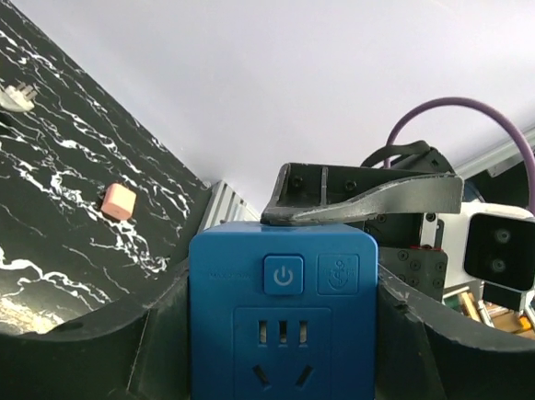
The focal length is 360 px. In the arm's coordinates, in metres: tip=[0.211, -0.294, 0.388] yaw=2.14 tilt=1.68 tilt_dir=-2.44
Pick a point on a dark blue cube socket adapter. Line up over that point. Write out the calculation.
Dark blue cube socket adapter: pixel (283, 296)
Where the gripper would land: left of the image
Error right in the image ≈ -0.017 m (as if seen from straight overhead; perspective puts the point's pixel right of the landing spot)
Error up in the image ≈ -0.034 m
Image right, in the arm's axes = (cos(yaw), sin(yaw)) = (cos(2.14), sin(2.14)) = (-0.539, 0.842)
Image up, in the arm's axes = (-sin(yaw), cos(yaw)) = (-0.842, -0.539)
Move = error right * image right + error up * image up = -0.017 * (-0.539, 0.842) + (-0.034) * (-0.842, -0.539) = (0.038, 0.004) m
New position = tip + move = (0.211, -0.294) + (0.038, 0.004) = (0.249, -0.290) m
Length of the move = sqrt(0.038^2 + 0.004^2) = 0.038 m
Lined up already (within 0.02 m)? 0.038 >= 0.02, so no
